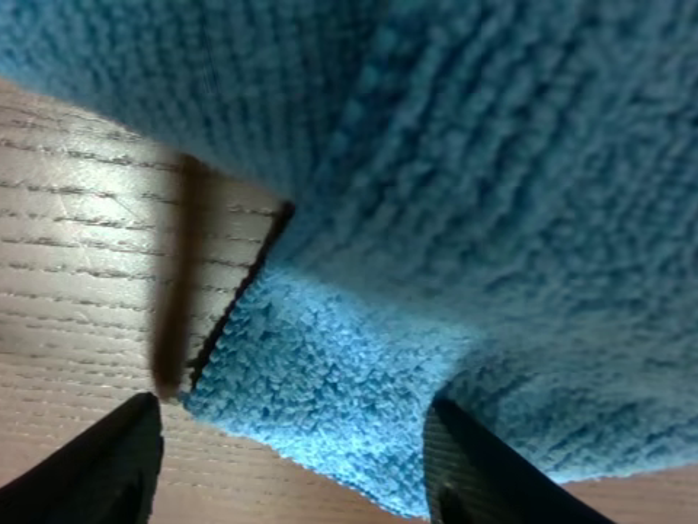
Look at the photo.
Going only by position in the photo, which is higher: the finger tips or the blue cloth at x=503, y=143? the blue cloth at x=503, y=143
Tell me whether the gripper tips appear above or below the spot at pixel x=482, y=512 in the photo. above
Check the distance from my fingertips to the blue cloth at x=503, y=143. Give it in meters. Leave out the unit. 0.067
